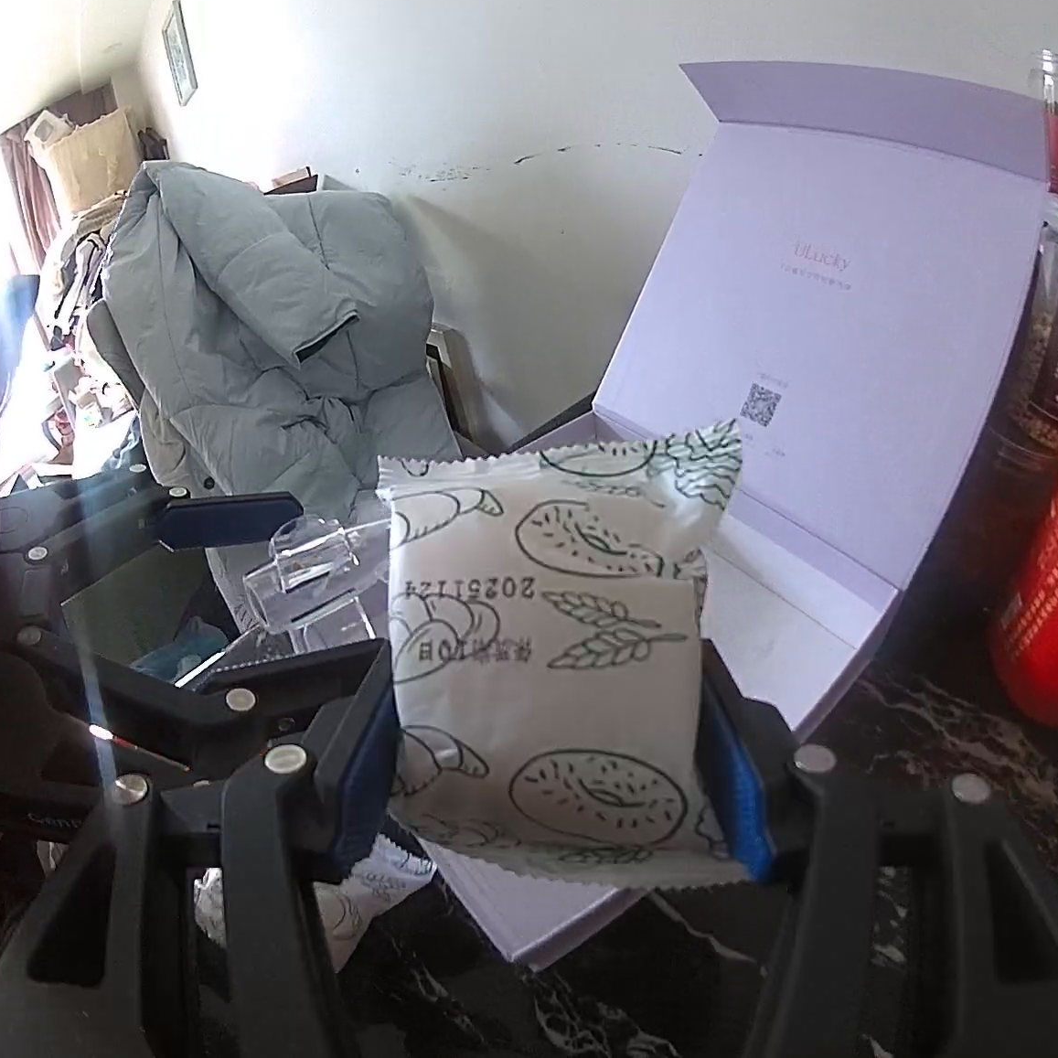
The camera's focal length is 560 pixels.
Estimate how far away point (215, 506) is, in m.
0.175
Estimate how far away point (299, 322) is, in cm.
66.9
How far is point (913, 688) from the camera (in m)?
0.239
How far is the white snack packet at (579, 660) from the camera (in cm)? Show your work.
Physical span: about 5.4 cm
Endpoints: (392, 666), (703, 657)
Apparent span = sqrt((703 - 392)^2 + (666 - 657)^2) = 311 px
Depth = focal length * physical span / apparent span = 560 * 5.4 / 311 = 9.7 cm
